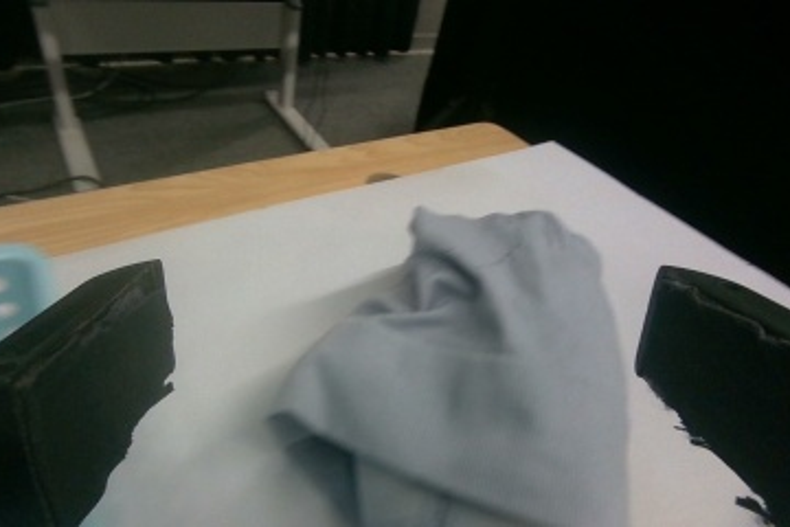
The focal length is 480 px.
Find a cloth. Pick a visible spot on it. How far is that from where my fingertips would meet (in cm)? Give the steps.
Where the fingertips would meet: pixel (400, 295), depth ≈ 11.4 cm
Cloth: pixel (477, 363), depth ≈ 19.3 cm
Ahead = object depth − fingertip depth = 19.3 − 11.4 = 7.9 cm
Right of the fingertips ≈ 3.8 cm
Down from the fingertips ≈ 3.3 cm
Total distance = √(ahead² + right² + down²) = √(7.9² + 3.8² + 3.3²) = 9.4 cm
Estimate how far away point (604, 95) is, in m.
1.015
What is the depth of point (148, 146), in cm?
152.4
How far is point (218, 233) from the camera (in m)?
0.367
